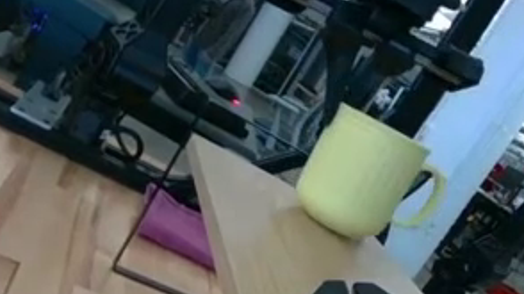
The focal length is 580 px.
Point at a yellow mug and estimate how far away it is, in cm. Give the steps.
Location: (362, 170)
Endpoints: (346, 233), (398, 134)
Size in the image = √((398 − 346)² + (233 − 134)²) = 112 px
True size ≈ 8.8 cm
Distance = focal length × true size / size in the image = 580 × 8.8 / 112 = 45.6 cm
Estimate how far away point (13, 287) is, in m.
0.419
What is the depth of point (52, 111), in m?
0.733
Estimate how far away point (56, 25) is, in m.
0.840
